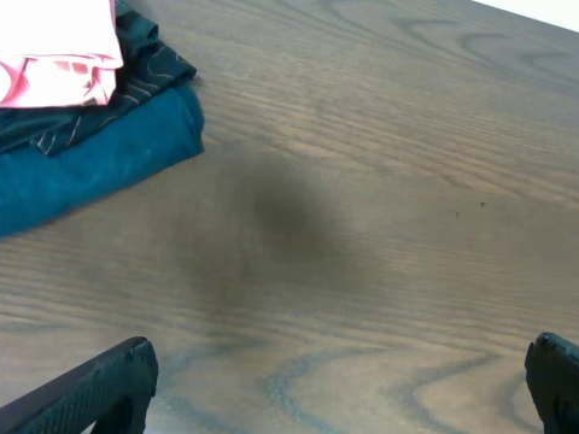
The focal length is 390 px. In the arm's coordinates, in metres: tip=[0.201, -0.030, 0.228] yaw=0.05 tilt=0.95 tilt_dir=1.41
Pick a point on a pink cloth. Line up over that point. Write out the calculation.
Pink cloth: at (39, 59)
Going straight down, the gripper lands at: (254, 393)
Error right in the picture ≈ -0.165 m
Error up in the picture ≈ 0.188 m
Picture right, in the arm's axes = (cos(yaw), sin(yaw)) = (cos(0.05), sin(0.05)) = (0.999, 0.050)
Picture up, in the arm's axes = (-sin(yaw), cos(yaw)) = (-0.050, 0.999)
Move = error right × picture right + error up × picture up = -0.165 × (0.999, 0.050) + 0.188 × (-0.050, 0.999) = (-0.174, 0.180) m
Target = tip + move = (0.201, -0.030) + (-0.174, 0.180) = (0.027, 0.150) m
Distance to move = √((-0.174)² + 0.180²) = 0.250 m
Already lined up (within 0.02 m)? 0.250 ≥ 0.02, so no
